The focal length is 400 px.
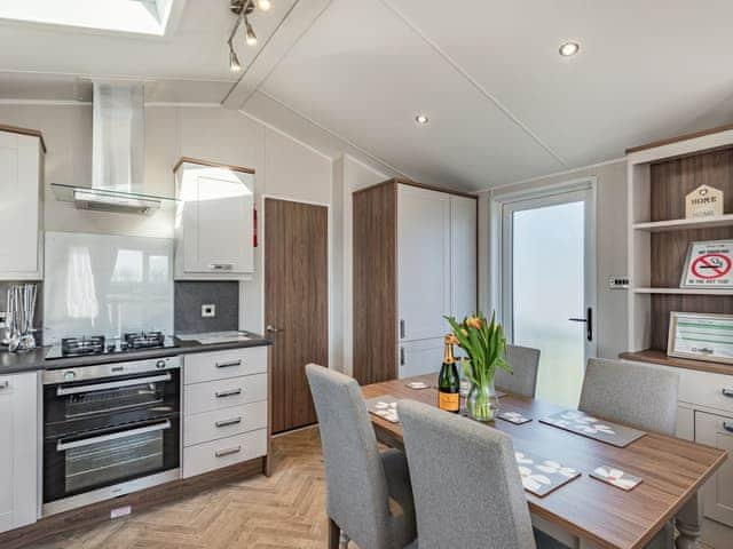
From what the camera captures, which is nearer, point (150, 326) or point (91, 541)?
point (91, 541)

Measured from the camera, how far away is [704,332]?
2.32 metres

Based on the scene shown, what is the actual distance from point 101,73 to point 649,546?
362 centimetres

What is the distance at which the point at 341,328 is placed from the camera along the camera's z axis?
377 centimetres

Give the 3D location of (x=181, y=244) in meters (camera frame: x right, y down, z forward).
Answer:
(-1.29, -0.21, 2.77)

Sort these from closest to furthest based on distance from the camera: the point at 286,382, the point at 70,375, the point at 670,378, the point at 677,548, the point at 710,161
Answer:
the point at 677,548 < the point at 670,378 < the point at 70,375 < the point at 710,161 < the point at 286,382

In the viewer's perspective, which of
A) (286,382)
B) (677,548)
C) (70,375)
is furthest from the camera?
(286,382)

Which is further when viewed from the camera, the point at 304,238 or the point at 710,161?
the point at 304,238

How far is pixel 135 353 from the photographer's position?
2.26 m

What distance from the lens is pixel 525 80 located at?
2.32 meters

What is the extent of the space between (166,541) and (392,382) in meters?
1.45

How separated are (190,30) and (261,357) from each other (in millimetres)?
1994

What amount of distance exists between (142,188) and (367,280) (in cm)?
188

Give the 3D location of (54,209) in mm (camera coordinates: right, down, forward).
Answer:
(-2037, -422, 2600)

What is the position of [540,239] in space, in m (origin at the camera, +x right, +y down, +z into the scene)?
(1.51, -0.30, 3.47)

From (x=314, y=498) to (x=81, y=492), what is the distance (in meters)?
1.29

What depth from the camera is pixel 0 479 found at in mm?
1928

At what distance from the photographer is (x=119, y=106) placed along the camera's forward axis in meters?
2.61

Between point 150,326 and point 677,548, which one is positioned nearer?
point 677,548

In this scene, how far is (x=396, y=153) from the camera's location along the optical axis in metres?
3.52

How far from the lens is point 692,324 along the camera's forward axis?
2379 millimetres

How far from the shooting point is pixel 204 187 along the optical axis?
2.80m

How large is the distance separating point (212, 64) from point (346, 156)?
1.44 m
